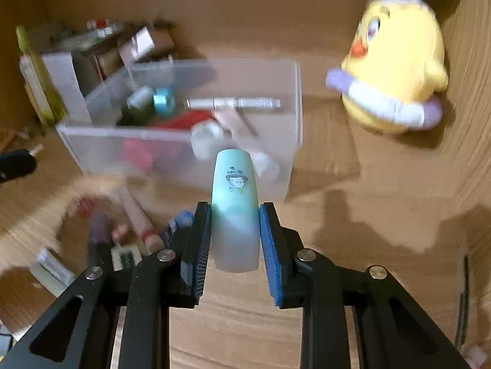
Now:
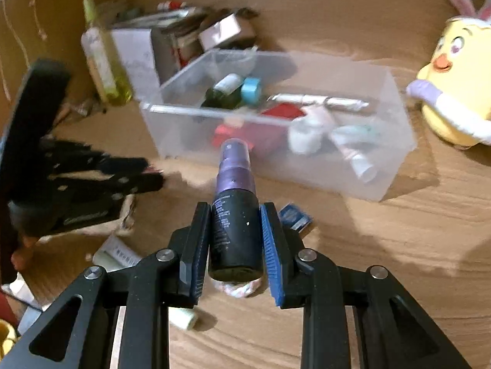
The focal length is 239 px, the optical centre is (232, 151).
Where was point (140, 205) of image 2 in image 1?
[70, 222]
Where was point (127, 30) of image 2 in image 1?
[53, 55]
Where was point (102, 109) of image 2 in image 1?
[41, 132]
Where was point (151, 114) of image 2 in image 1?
[67, 136]
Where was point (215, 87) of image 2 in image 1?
[129, 103]
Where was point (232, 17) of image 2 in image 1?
[146, 32]
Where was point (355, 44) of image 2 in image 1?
[272, 42]
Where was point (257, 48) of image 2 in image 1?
[172, 58]
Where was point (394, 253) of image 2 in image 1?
hidden
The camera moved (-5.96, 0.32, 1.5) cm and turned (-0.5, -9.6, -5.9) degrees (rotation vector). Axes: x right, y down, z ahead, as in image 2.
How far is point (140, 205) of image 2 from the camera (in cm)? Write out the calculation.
Same point in image 1: (70, 222)
Lens distortion: too large to triangulate
Depth by eye: about 23.1 cm
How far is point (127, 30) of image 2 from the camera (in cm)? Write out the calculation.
Same point in image 1: (53, 55)
Lens distortion: too large to triangulate
Depth by eye: about 32.3 cm
